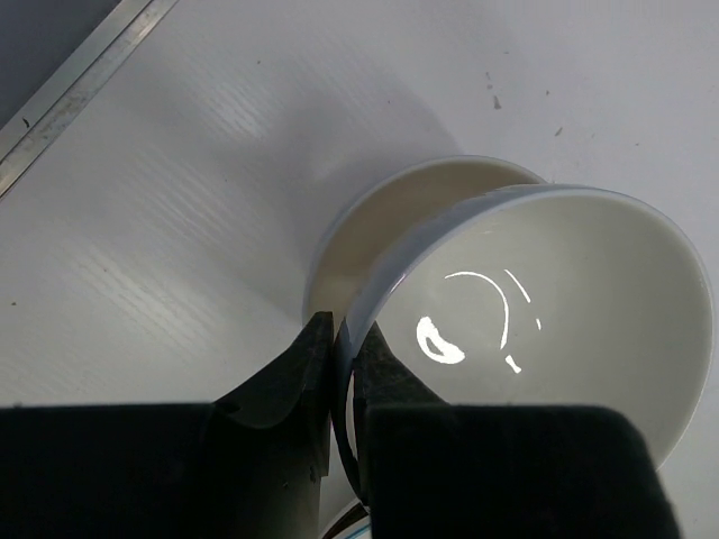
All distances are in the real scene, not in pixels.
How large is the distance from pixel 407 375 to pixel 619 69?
0.713ft

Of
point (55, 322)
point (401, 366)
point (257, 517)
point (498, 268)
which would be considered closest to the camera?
point (257, 517)

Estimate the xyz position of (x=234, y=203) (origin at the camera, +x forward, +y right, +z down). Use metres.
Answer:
(0.204, -0.060, -0.033)

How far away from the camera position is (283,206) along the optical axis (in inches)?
8.20

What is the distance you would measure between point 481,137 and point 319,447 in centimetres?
17.0

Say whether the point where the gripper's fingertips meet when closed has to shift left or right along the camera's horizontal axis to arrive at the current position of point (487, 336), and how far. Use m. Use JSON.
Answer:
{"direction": "right", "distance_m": 0.060}

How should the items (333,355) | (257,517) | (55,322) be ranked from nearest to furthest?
1. (257,517)
2. (333,355)
3. (55,322)

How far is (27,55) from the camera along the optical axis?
17.5 centimetres

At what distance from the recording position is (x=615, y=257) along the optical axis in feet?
0.522

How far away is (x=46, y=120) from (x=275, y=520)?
0.196 metres

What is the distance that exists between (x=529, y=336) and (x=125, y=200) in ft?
0.613

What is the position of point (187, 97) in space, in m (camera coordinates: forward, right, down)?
(0.189, -0.076, -0.078)

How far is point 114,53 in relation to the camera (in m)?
0.181

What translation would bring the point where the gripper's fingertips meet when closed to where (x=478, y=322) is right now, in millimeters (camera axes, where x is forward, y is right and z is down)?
(41, 56, 4)

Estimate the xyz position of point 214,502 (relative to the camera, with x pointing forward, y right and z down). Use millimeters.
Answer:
(46, -16, 24)

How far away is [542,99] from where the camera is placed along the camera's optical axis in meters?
0.218

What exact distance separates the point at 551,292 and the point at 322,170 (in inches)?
4.52

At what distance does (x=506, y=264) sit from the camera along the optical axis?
0.588 ft

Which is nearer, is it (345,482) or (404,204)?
(404,204)

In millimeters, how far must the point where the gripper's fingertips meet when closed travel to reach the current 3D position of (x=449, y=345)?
64

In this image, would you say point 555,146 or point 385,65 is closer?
point 385,65

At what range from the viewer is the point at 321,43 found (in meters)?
0.193

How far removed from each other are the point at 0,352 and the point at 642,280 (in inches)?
10.82

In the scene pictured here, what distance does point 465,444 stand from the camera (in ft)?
0.104

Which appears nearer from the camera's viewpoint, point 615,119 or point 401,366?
point 401,366

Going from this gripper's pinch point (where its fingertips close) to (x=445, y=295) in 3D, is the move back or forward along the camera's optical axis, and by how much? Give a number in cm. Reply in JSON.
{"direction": "forward", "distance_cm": 4.0}

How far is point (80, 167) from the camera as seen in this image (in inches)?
7.42
